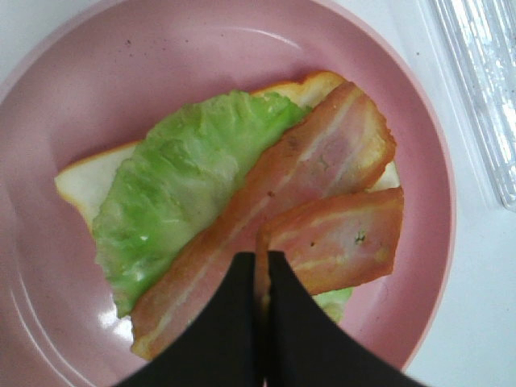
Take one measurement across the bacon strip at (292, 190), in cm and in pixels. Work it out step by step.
Real size ≈ 13.4 cm
Opposite edges: (133, 330), (380, 113)
Apparent size = √((380 - 133)² + (330 - 113)²) = 329 px
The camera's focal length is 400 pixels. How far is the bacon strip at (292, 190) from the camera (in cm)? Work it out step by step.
Depth = focal length · real size / apparent size = 400 · 13.4 / 329 = 16.3 cm
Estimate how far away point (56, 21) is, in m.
0.161
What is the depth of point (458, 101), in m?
0.233
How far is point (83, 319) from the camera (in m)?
0.170
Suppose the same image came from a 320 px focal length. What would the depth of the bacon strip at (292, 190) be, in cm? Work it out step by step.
Depth = focal length · real size / apparent size = 320 · 13.4 / 329 = 13.0 cm
